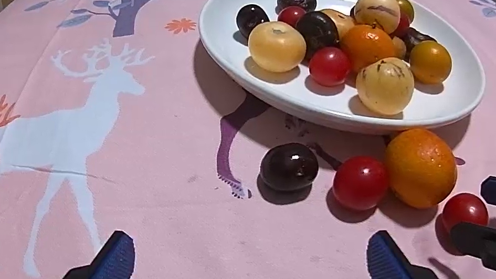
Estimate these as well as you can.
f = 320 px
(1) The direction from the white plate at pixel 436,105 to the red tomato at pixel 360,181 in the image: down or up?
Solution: down
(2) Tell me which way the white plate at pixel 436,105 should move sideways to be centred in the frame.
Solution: left
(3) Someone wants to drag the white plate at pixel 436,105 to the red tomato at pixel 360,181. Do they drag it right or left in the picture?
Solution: left
